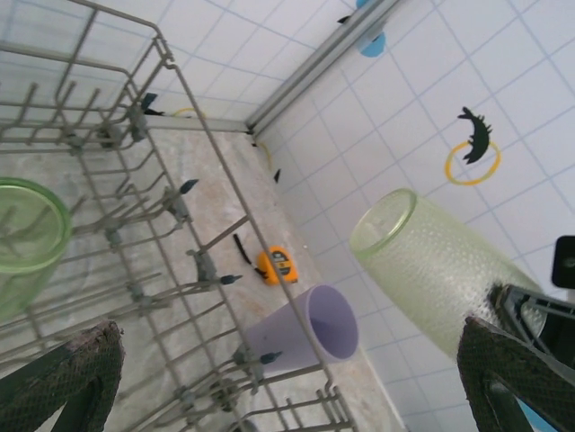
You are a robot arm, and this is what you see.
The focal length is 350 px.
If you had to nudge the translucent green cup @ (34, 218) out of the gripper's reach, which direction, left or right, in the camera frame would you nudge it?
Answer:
Left
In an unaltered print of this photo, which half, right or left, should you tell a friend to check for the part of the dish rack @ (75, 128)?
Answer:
Left
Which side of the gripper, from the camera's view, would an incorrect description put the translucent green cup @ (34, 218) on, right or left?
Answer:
Right
